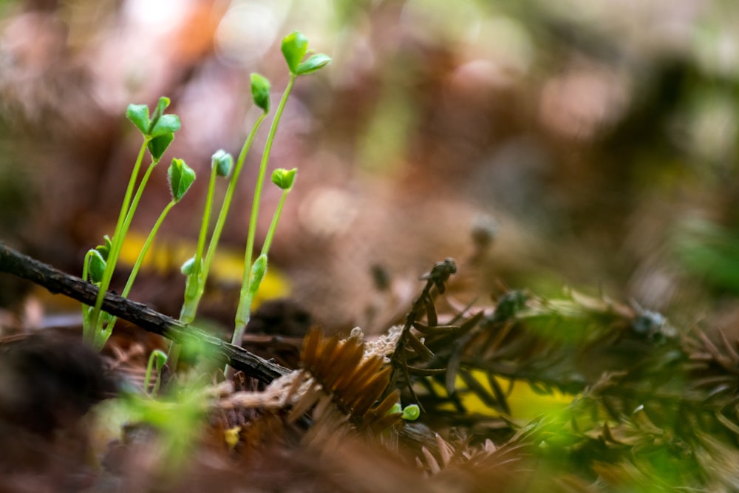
1. Which of these two is further from the camera: the spot at pixel (4, 367), the plant cluster?
plant cluster
2. Compute the norm of the vector from the green seedling located at (280, 179) to the plant cluster located at (180, 185). [cm] Just the number.
1.8
3. Can you tell how far the green stem located at (253, 218) is from the camera? [cm] Just the number.
17.1
4. Give me the range from the camera to the spot at pixel (52, 366). [cm] Just the number.
14.1
5. How far back from the lens is the green seedling located at (280, 179)? [cm] Just the number.
17.5
6. Estimate how far the spot at pixel (663, 407) lies from the green stem located at (253, 218) in the physical scene. [cm] Just the number.
9.4
7. Depth of the spot at pixel (277, 398) from the viewer? [cm] Just the number.
15.4
